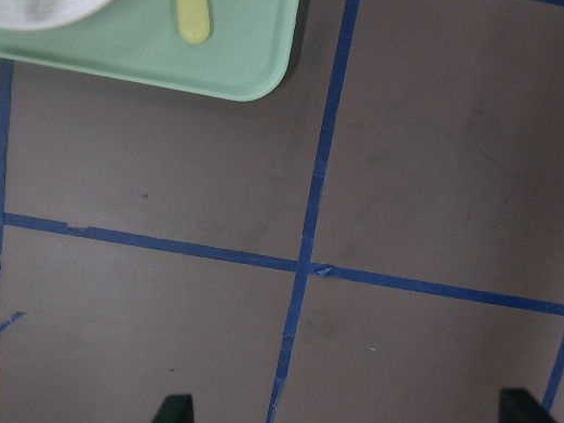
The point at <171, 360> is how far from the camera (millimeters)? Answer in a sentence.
Seen from the camera, the point at <171, 360> lies at a depth of 425 millimeters.
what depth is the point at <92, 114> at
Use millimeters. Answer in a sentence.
The point at <92, 114> has a depth from the camera of 384 millimeters.
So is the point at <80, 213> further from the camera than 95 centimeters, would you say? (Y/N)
N
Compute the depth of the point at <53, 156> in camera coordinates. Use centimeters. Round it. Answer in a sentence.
The distance from the camera to the point at <53, 156> is 39 centimeters.
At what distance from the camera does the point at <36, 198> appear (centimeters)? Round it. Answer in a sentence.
Along the camera's viewing axis, the point at <36, 198> is 40 centimeters out.
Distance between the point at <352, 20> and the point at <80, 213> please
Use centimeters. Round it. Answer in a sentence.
The actual distance between the point at <352, 20> and the point at <80, 213> is close to 25 centimeters.
